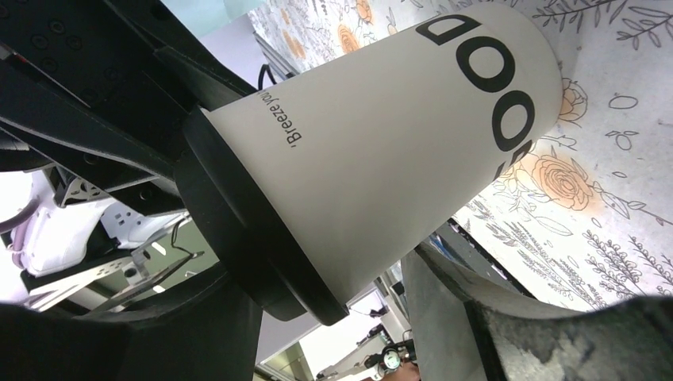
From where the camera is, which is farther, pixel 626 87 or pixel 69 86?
pixel 69 86

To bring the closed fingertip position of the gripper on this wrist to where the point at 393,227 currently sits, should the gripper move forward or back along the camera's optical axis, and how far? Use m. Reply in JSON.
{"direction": "back", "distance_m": 0.053}

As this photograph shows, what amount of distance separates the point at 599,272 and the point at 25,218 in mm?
482

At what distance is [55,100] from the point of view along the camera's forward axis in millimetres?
134

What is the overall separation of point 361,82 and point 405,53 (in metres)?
0.019

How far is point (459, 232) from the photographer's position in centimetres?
28.1

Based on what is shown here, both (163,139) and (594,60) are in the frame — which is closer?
(594,60)

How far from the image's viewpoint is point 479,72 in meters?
0.104

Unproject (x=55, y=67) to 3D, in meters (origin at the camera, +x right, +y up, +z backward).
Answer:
(-0.117, 0.053, -0.140)

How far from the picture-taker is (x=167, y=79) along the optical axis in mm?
157

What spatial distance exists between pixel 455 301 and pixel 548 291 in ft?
0.538

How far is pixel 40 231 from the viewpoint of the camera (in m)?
0.343

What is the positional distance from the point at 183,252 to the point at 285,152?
3.162 ft

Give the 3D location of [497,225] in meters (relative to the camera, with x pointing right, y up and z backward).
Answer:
(0.099, -0.020, -0.214)

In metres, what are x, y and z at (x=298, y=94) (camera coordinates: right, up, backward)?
(-0.011, 0.028, -0.094)

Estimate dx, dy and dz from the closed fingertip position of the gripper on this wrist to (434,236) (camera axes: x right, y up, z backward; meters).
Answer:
(0.096, -0.023, -0.195)

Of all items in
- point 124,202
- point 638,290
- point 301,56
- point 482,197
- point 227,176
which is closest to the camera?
point 227,176

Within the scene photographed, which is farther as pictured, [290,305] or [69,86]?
[69,86]

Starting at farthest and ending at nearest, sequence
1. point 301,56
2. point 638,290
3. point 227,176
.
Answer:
point 301,56 > point 638,290 > point 227,176

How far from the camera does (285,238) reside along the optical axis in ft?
0.268

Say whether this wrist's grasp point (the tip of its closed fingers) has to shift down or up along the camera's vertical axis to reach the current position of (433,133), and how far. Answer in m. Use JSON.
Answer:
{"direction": "up", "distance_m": 0.035}

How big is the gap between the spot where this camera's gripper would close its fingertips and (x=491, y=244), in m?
0.141

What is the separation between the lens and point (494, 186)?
0.189 metres

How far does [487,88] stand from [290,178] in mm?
67

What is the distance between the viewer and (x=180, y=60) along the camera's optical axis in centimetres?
14.8

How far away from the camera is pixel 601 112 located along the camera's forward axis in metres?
0.106

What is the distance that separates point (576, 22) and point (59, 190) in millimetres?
362
